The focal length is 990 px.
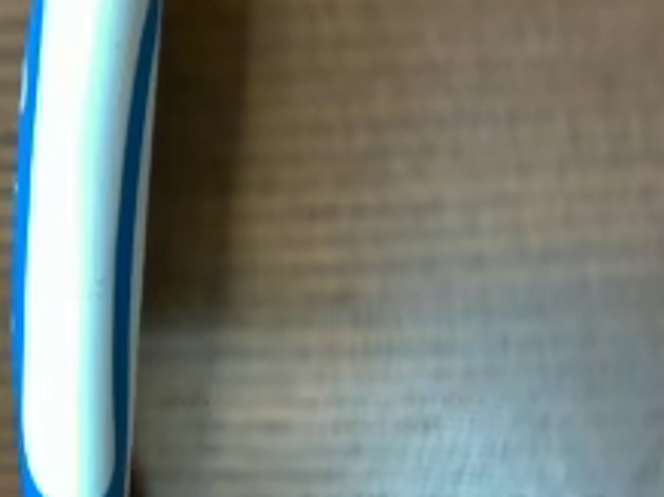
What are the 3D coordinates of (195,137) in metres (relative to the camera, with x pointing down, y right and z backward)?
(-0.009, -0.011, -0.081)

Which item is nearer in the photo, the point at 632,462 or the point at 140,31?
the point at 140,31

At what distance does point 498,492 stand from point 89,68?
0.06 metres

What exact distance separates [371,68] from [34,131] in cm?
2.8

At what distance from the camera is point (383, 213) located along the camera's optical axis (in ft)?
0.28

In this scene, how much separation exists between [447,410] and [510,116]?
0.089ft

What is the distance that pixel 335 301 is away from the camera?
0.09 metres

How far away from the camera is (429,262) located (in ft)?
0.29

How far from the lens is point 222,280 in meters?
0.09

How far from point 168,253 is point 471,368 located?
0.03 m

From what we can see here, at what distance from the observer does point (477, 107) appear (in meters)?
0.08

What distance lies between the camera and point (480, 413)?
0.10 meters

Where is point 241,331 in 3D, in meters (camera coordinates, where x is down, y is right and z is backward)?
(0.007, -0.008, -0.088)

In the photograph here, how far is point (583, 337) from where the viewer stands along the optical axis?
94 mm

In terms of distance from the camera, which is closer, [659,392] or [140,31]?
[140,31]

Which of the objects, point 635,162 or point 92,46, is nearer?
point 92,46

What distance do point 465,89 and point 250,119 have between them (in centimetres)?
1.7

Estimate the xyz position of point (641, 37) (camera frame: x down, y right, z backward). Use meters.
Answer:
(-0.017, 0.024, -0.085)

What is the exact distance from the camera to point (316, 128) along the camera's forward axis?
0.270 ft

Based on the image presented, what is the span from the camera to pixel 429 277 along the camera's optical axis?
0.09 meters
